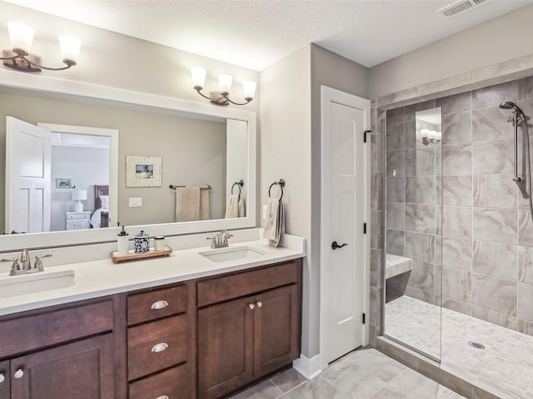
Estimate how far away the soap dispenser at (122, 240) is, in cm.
183.0
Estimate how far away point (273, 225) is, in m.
2.209
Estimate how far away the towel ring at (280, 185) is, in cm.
229.5
